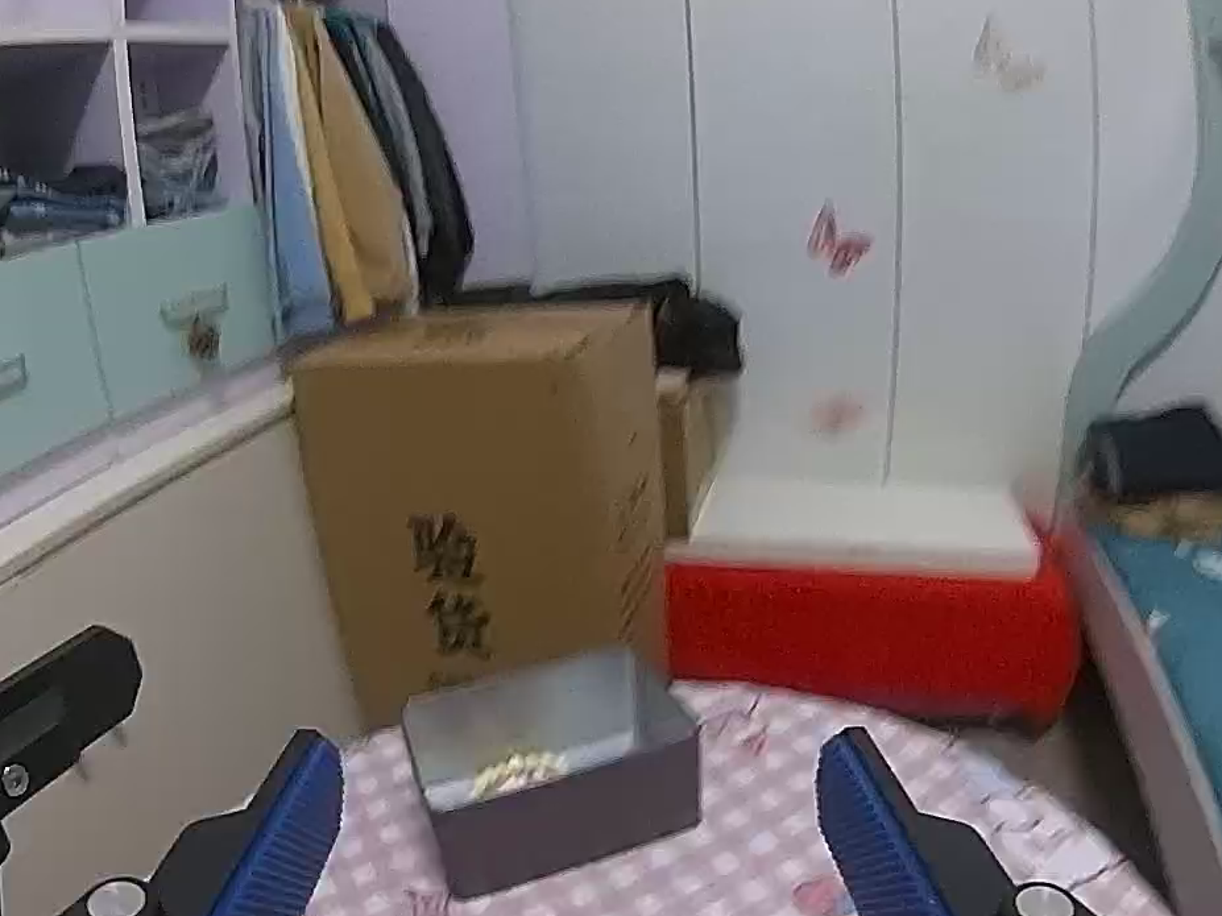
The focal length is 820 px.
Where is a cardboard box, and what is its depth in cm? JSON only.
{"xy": [694, 407], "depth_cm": 148.1}
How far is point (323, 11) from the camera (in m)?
1.168
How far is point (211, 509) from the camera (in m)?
0.993
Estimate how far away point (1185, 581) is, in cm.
107.2
